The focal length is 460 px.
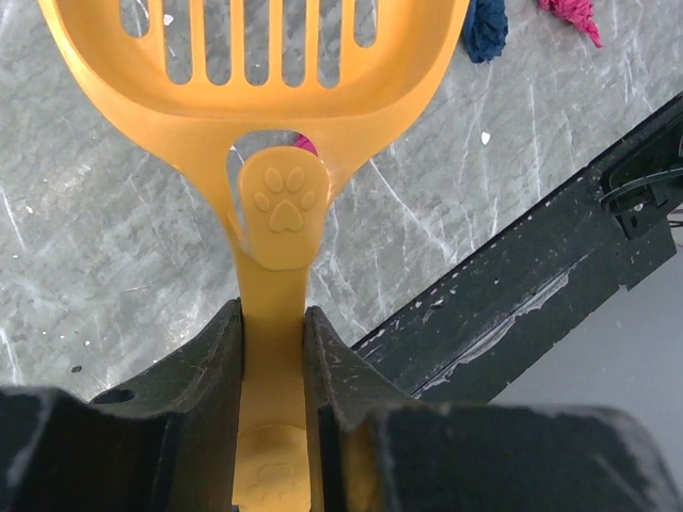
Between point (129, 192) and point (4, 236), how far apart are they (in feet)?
0.251

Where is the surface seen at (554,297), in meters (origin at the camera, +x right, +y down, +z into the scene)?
(0.182, 0.036, 0.415)

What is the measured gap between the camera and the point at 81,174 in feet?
0.872

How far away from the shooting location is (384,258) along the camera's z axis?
352 millimetres

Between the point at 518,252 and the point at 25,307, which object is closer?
the point at 25,307

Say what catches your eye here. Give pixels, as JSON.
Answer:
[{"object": "scoop", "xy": [272, 64]}]

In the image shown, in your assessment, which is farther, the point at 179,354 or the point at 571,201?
the point at 571,201

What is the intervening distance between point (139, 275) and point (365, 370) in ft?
0.780

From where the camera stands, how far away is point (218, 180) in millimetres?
121

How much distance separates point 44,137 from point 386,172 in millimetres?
226

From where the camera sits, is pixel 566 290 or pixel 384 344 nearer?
pixel 384 344

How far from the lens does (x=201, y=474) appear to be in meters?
0.073

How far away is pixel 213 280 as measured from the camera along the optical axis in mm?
305

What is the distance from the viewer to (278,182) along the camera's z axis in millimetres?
116

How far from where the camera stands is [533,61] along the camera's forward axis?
1.237 ft

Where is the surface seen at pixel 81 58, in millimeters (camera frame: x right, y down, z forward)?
(-65, -49, 108)

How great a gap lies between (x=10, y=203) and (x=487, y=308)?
0.353 metres

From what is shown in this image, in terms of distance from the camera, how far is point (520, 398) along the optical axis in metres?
0.418
